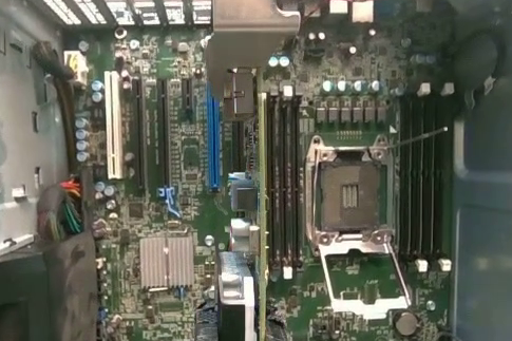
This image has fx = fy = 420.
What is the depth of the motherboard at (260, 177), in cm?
35.6
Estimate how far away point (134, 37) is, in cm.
34.3
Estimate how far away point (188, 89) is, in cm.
34.1
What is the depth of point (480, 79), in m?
0.32
